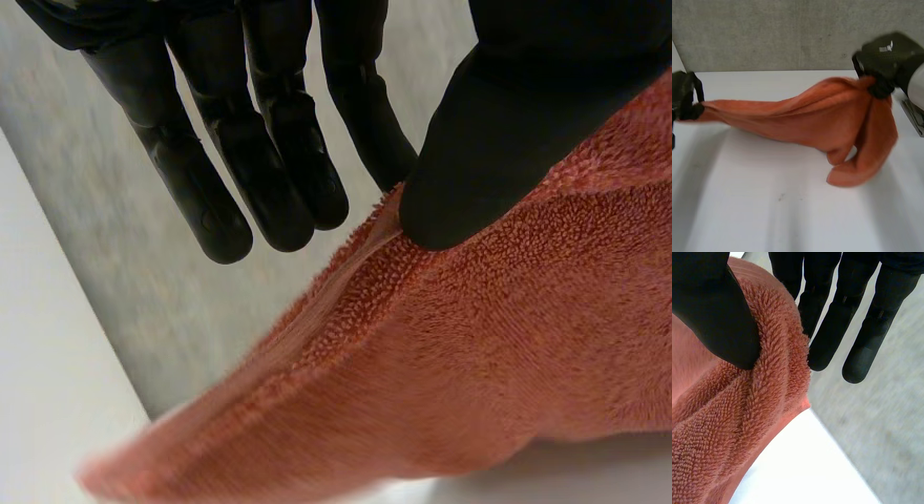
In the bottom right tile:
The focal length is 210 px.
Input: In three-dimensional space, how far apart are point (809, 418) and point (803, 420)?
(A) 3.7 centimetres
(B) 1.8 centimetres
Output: A
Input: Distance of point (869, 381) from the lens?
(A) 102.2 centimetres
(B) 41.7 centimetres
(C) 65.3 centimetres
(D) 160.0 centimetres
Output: C
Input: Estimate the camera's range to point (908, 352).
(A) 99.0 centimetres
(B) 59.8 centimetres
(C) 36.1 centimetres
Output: B
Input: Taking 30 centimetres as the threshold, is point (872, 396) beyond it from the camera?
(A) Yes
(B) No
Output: A
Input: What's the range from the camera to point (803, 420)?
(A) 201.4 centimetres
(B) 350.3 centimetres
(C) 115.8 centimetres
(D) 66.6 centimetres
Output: D
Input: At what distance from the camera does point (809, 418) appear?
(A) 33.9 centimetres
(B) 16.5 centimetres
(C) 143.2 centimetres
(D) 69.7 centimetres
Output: D
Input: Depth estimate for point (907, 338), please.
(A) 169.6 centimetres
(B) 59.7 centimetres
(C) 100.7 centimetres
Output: B
